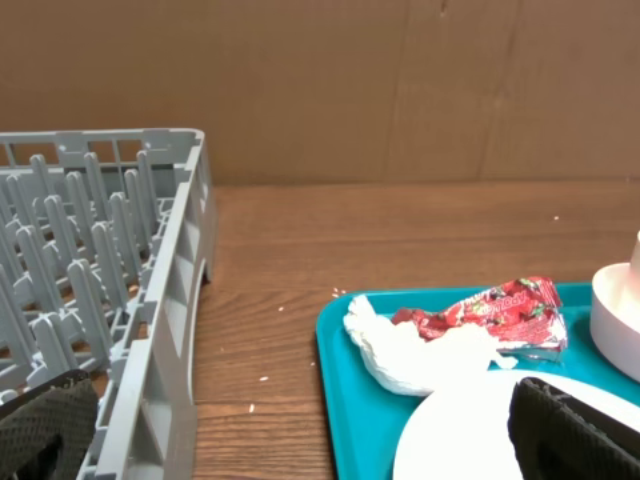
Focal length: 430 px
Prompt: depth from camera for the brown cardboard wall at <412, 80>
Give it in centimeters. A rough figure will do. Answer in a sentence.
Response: Seen from the camera, the brown cardboard wall at <412, 80> lies at a depth of 57 centimetres.

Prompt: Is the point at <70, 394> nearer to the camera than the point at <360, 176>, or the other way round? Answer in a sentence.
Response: Comparing how far the point at <360, 176> and the point at <70, 394> are from the camera, the nearer is the point at <70, 394>.

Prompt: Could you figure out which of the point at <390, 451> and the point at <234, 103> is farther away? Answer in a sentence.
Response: Of the point at <390, 451> and the point at <234, 103>, the camera is farther from the point at <234, 103>.

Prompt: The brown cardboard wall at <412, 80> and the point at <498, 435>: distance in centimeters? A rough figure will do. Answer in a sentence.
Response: The direct distance between the brown cardboard wall at <412, 80> and the point at <498, 435> works out to 44 centimetres.

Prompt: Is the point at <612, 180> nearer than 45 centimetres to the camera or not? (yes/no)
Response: no

